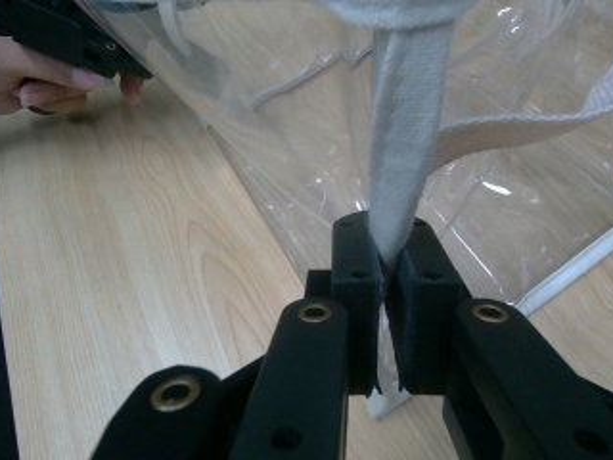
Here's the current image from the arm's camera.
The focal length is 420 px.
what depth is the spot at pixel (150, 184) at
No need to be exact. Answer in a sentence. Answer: The depth of the spot at pixel (150, 184) is 31 centimetres.
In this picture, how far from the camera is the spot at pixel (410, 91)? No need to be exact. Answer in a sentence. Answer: In this image, the depth of the spot at pixel (410, 91) is roughly 7 centimetres.
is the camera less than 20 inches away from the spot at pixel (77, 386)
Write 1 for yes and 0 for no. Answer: 1
